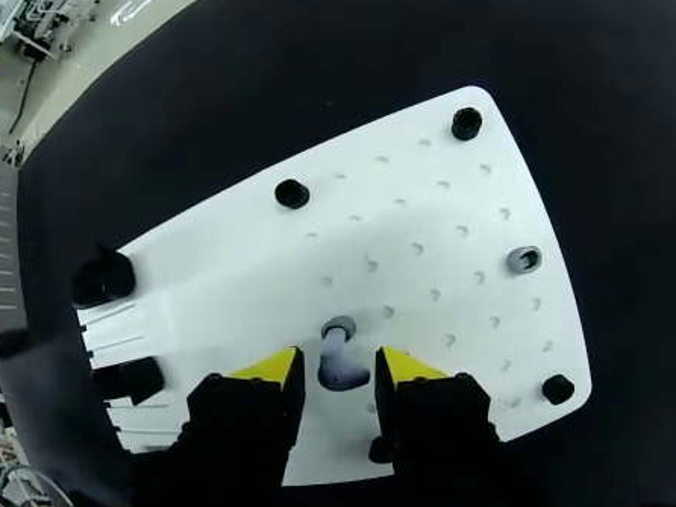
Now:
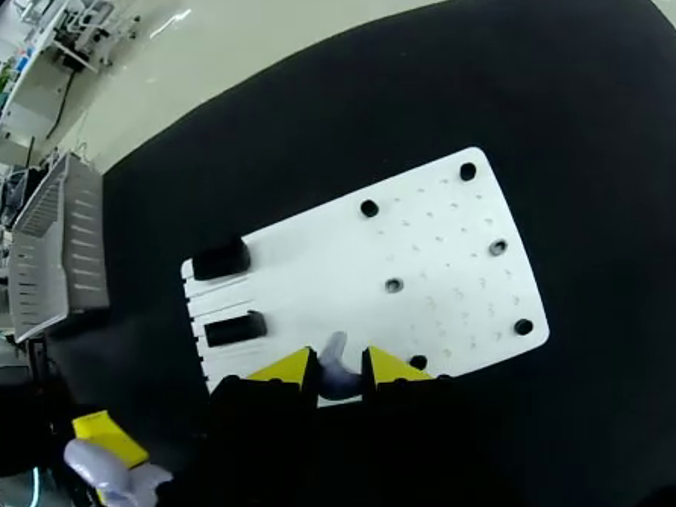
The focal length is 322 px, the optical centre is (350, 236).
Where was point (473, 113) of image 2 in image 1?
[467, 36]
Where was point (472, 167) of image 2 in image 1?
[474, 116]
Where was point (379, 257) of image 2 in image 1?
[311, 279]
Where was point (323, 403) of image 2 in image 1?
hidden
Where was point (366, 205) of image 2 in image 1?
[285, 189]
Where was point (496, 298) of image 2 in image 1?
[515, 344]
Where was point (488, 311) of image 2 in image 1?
[502, 368]
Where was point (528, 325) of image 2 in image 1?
[566, 387]
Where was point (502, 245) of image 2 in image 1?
[530, 256]
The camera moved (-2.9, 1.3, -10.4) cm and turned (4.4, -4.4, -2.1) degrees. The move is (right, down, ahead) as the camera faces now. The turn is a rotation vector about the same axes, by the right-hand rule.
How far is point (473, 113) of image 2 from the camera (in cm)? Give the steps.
Match in image 1: (467, 36)
Lens distortion: too large to triangulate
Depth by eye ≈ 24.3 cm
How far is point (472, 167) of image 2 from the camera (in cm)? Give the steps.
Match in image 1: (474, 116)
Lens distortion: too large to triangulate
Depth by eye ≈ 22.3 cm
